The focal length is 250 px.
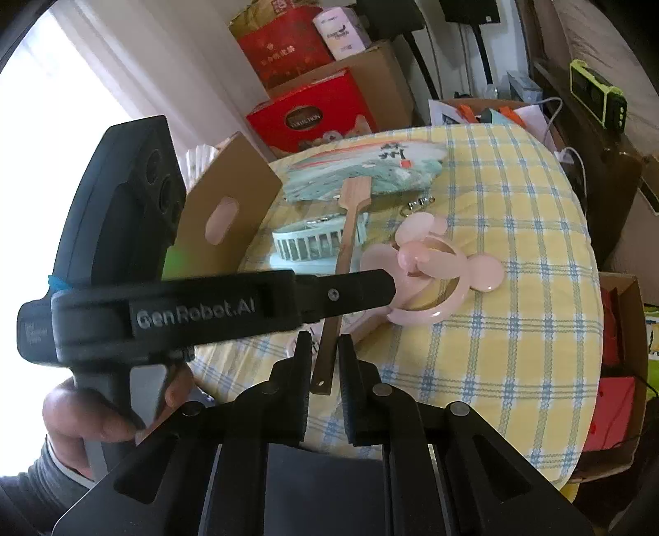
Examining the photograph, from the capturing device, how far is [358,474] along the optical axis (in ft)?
0.340

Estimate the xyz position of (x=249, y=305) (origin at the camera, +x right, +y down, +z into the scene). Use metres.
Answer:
(-0.019, 0.008, 0.063)

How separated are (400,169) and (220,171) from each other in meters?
0.212

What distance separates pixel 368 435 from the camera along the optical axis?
2.44 inches

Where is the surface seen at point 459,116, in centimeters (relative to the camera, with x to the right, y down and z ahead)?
(37.3, -43.0, 52.4)

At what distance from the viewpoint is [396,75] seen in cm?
55.0

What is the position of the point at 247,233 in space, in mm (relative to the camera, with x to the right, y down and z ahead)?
(-102, -53, 328)

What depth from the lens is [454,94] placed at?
2.324 feet

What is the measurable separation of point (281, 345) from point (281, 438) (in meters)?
0.163

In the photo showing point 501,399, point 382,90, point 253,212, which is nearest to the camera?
point 501,399

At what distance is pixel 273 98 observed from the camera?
24.15 inches

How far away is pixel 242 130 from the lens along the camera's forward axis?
56.5cm

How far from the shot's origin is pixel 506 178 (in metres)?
0.202

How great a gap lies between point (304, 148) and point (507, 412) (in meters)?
0.774

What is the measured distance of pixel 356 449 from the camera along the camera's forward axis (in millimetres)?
144

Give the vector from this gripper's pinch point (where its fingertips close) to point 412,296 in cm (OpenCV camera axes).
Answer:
(6.4, -1.9, 4.8)

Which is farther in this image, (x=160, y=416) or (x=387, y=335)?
(x=387, y=335)

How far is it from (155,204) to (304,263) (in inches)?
5.76

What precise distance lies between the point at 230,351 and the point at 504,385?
0.246 metres

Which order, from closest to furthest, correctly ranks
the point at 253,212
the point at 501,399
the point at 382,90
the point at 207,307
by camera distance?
1. the point at 207,307
2. the point at 501,399
3. the point at 253,212
4. the point at 382,90

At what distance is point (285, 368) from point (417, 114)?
0.858 m

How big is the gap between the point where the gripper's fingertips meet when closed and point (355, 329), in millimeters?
55

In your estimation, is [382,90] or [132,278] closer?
[132,278]

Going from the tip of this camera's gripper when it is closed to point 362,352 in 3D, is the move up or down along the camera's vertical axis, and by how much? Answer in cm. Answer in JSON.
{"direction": "down", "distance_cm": 2.4}

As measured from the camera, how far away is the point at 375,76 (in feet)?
1.701

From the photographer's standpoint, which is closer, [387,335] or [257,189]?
[387,335]

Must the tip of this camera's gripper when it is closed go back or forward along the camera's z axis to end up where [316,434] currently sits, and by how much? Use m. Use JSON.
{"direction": "forward", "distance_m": 0.033}
